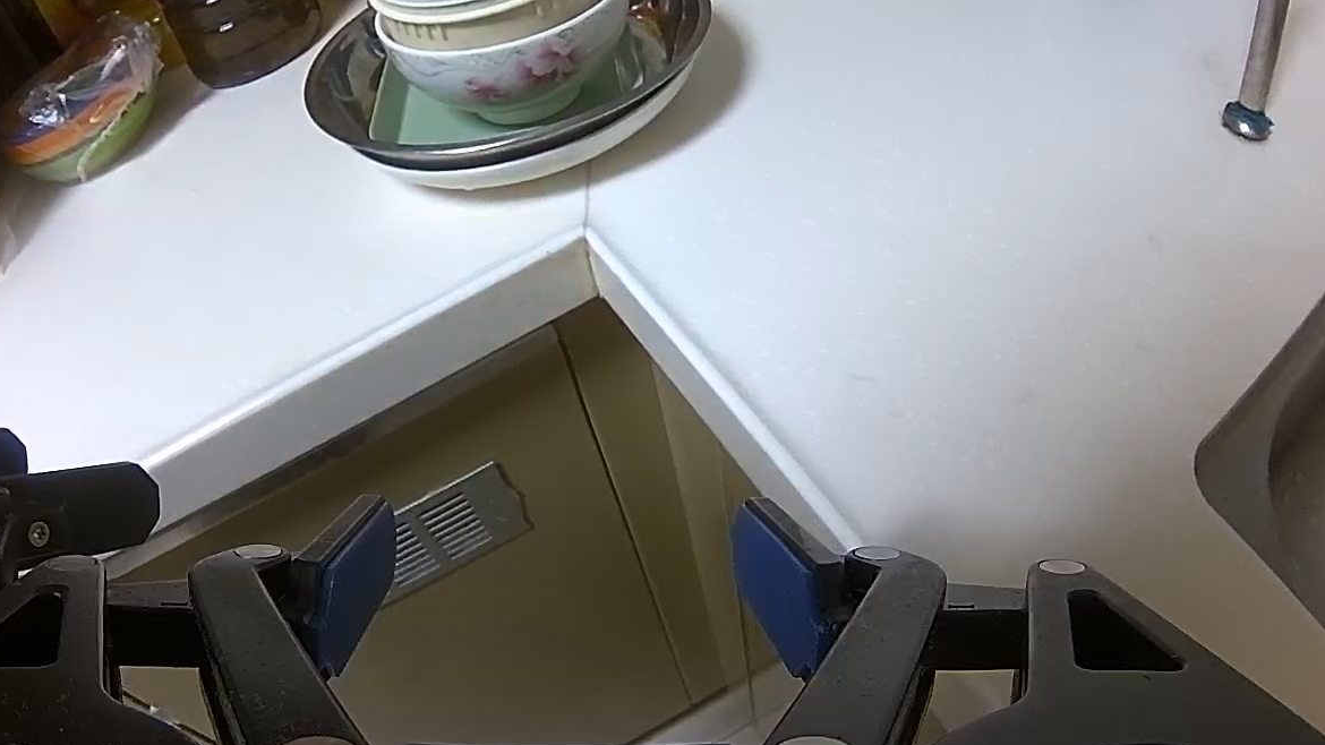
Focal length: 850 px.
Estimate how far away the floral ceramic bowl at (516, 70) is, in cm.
39.2
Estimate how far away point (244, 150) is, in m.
0.513
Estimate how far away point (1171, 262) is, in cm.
28.4
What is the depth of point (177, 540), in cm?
38.2
